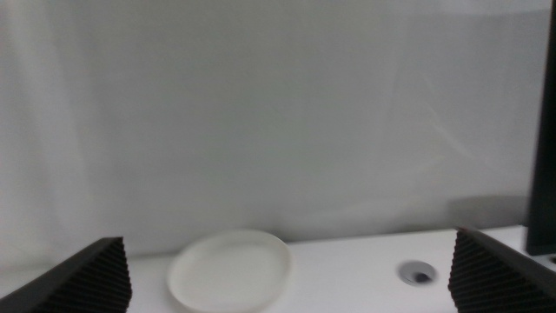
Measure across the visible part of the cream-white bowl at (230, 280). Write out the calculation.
Actual span ≈ 18.4 cm
Opposite edges: (168, 271), (289, 271)
Span in the image = 289 − 168 = 121 px
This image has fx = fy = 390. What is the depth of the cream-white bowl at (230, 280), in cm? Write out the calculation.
Distance = focal length × actual span ÷ span in the image = 390 × 18.4 ÷ 121 = 59.3 cm
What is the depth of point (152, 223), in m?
0.65
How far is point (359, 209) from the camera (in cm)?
68.7
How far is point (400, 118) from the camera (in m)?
0.63
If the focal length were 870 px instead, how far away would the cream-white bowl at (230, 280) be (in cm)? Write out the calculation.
Distance = focal length × actual span ÷ span in the image = 870 × 18.4 ÷ 121 = 132.3 cm
